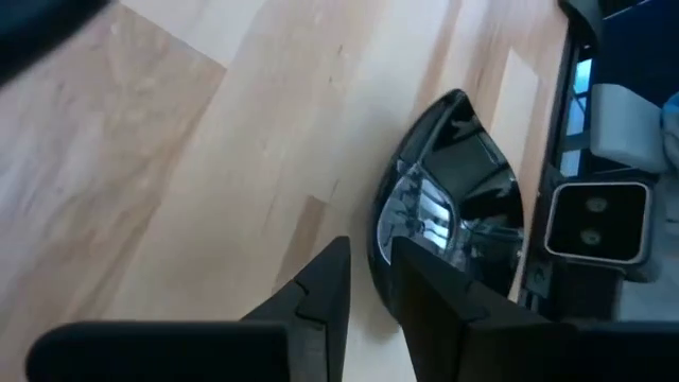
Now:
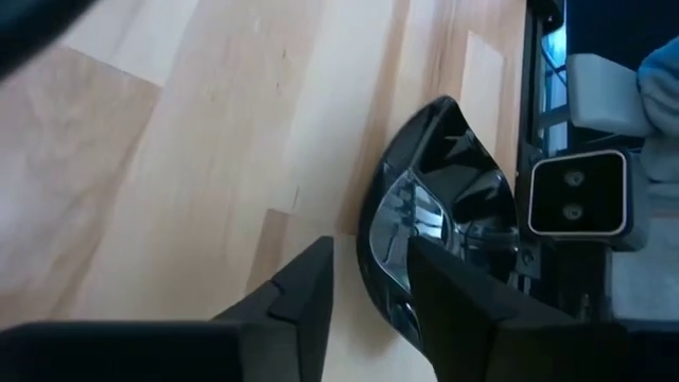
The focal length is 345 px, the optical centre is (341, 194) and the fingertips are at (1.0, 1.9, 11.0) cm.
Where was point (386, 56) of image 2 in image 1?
[432, 61]
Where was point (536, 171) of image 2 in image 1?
[558, 193]
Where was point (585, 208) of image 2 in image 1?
[603, 235]
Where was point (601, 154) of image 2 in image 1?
[626, 184]
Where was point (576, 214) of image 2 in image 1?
[594, 240]
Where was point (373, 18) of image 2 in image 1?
[425, 22]
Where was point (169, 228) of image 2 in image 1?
[219, 204]
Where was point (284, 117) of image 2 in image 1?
[333, 111]
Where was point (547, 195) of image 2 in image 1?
[567, 218]
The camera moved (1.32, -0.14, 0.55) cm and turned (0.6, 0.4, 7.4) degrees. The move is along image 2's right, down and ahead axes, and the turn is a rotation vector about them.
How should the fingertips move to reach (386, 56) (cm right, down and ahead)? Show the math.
Match in image 1: (432, 61)
Lens distortion: small
With the camera's turn undone = (432, 61) rotated by (-0.6, -0.4, -7.4) degrees = (412, 55)
Disparity in x = 412 - 386 = 26 px
Pixels from centre = 412 - 341 = 71 px
Depth = (focal length · move right - pixels from centre · move ahead) / disparity = (345 · 1.32 - 71 · 0.55) / 26 = (455.4 - 39.05) / 26 = 416.35 / 26 = 16.0 cm
Right of the camera = (x - centre x) · depth / focal length = (386 - 341) · 16.0 / 345 = 2.1 cm
Down from the camera = (y - centre y) · depth / focal length = (56 - 194) · 16.0 / 345 = -6.4 cm
Offset = (right, down, depth) - fingertips = (2.1, -6.4, 16.0) - (1.0, 1.9, 11.0) = (1.1, -8.3, 5.0) cm
If I closed now, would that point be between the fingertips? no
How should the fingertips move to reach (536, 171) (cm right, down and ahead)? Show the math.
Match in image 1: (558, 193)
Lens distortion: small
With the camera's turn undone = (558, 193) rotated by (-0.6, -0.4, -7.4) degrees = (553, 169)
Disparity in x = 553 - 536 = 17 px
Pixels from centre = 553 - 341 = 212 px
Depth = (focal length · move right - pixels from centre · move ahead) / disparity = (345 · 1.32 - 212 · 0.55) / 17 = (455.4 - 116.6) / 17 = 338.8 / 17 = 19.9 cm
Right of the camera = (x - centre x) · depth / focal length = (536 - 341) · 19.9 / 345 = 11.2 cm
Down from the camera = (y - centre y) · depth / focal length = (171 - 194) · 19.9 / 345 = -1.3 cm
Offset = (right, down, depth) - fingertips = (11.2, -1.3, 19.9) - (1.0, 1.9, 11.0) = (10.2, -3.2, 8.9) cm
If I closed now, would that point be between the fingertips? no
